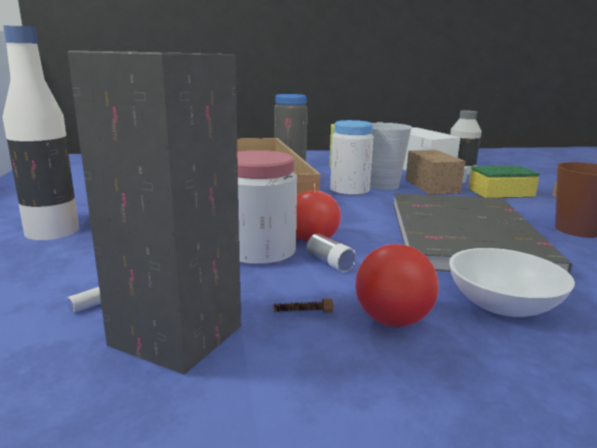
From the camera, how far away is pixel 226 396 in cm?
30.8

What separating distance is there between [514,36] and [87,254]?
1.138m

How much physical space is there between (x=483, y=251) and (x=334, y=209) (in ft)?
0.541

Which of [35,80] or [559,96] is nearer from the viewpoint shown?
[35,80]

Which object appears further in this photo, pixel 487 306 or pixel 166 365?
pixel 487 306

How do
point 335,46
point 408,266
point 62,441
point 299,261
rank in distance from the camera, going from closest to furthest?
1. point 62,441
2. point 408,266
3. point 299,261
4. point 335,46

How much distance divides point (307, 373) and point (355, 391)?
0.119ft

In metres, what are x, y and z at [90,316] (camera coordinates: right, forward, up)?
(-0.173, 0.397, -0.077)

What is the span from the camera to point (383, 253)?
37.4cm

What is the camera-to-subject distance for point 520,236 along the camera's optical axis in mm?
547

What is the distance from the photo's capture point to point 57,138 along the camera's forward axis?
0.534 metres

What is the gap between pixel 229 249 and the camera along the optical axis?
1.149 ft

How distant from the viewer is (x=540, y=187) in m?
0.831

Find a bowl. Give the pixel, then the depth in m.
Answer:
(511, 280), 0.457 m

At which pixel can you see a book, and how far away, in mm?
(467, 228), 571 mm

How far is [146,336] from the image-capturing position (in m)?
0.333

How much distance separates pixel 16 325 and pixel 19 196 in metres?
0.217

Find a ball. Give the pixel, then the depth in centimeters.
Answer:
(396, 285), 35.7 centimeters

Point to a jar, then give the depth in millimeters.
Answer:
(352,158), 724 millimeters

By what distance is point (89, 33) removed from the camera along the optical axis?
102.4 cm

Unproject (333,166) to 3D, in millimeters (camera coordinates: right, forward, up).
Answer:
(55, 748, 90)
